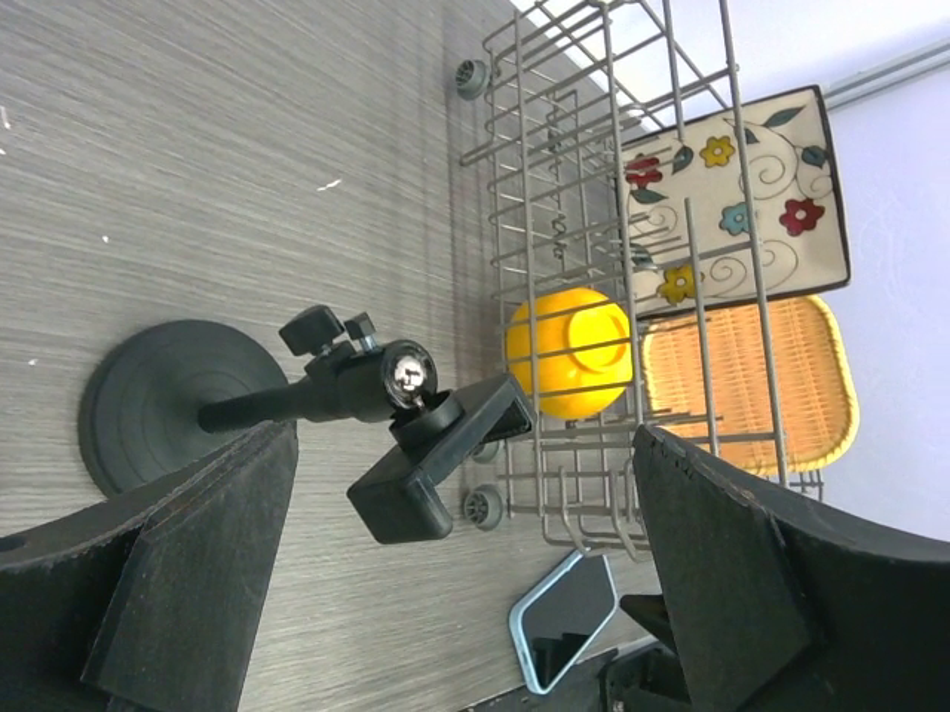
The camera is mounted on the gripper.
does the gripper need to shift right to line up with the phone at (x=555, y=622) yes
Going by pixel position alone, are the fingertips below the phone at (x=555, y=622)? no
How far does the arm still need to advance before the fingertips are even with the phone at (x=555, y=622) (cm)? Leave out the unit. 6.4
